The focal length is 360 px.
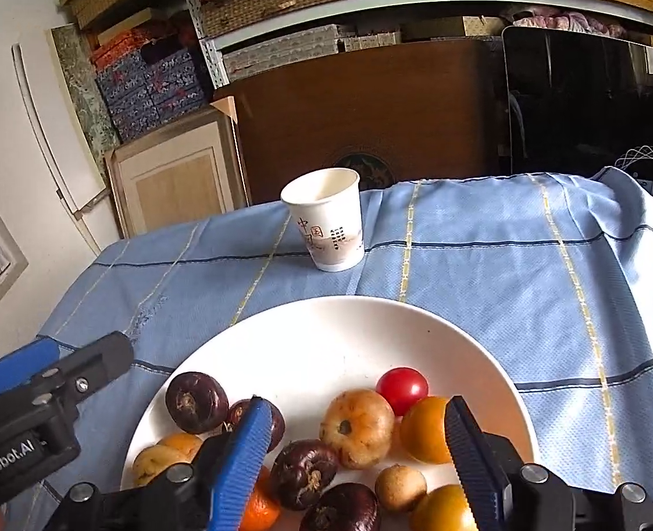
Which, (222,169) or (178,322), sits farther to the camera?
(222,169)

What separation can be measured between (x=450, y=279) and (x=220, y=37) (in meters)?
1.160

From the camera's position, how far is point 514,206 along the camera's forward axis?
360mm

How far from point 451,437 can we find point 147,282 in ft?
1.477

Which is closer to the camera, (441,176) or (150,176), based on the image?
(441,176)

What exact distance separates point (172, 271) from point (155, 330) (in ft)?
0.362

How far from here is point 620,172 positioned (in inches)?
13.68

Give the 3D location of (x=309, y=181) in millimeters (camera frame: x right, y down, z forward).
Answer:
(-18, -84, 350)

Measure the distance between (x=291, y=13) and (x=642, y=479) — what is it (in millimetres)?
1249

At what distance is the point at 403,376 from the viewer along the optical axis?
7.85 inches

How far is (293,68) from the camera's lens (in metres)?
1.028

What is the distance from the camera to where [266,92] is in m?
1.086

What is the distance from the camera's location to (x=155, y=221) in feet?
4.391

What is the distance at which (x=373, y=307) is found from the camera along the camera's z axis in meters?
0.253

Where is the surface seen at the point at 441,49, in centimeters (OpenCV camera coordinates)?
(31.2, -64.4, 87.2)

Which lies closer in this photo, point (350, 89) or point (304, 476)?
point (304, 476)

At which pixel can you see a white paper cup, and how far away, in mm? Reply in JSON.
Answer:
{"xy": [327, 219], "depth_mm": 314}

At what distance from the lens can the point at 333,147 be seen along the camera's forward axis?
1132 millimetres

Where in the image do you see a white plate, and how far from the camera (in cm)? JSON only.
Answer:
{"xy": [334, 335], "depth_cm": 26.1}
